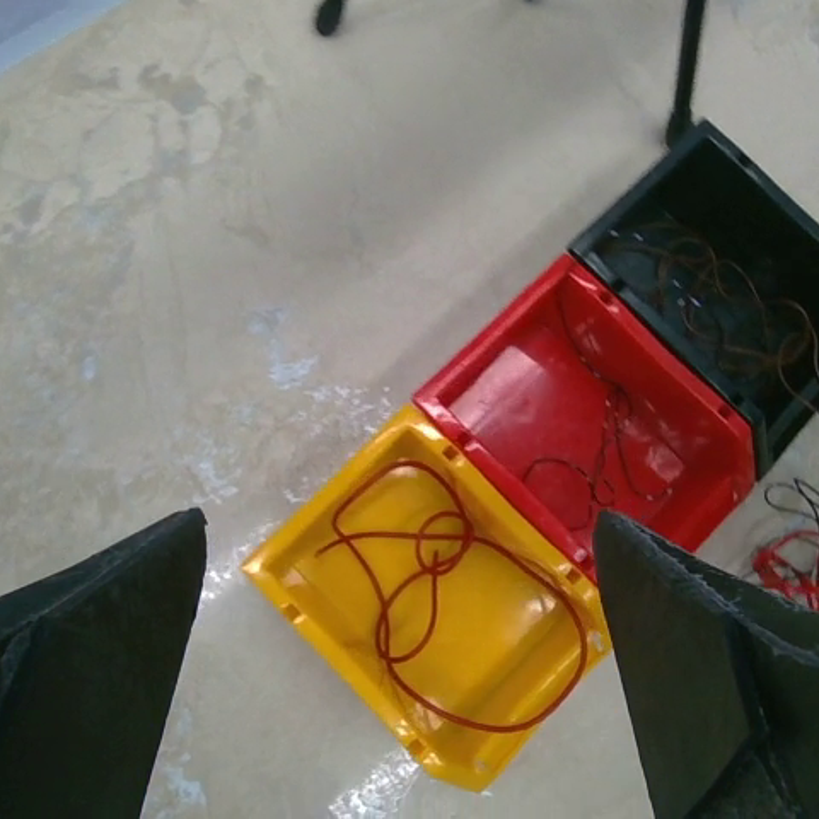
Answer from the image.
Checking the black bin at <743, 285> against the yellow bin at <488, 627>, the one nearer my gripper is the yellow bin.
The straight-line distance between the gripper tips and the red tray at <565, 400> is 0.30 m.
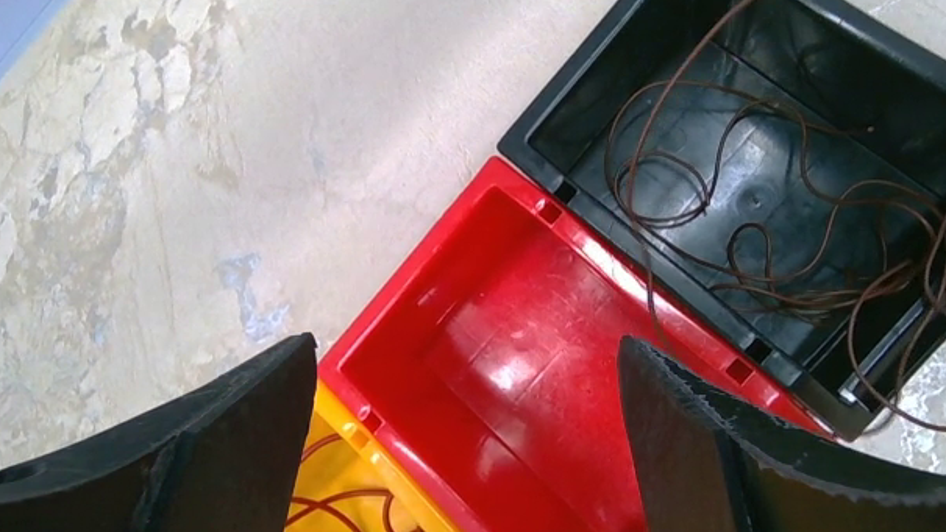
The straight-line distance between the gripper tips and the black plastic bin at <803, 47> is 0.19 m.
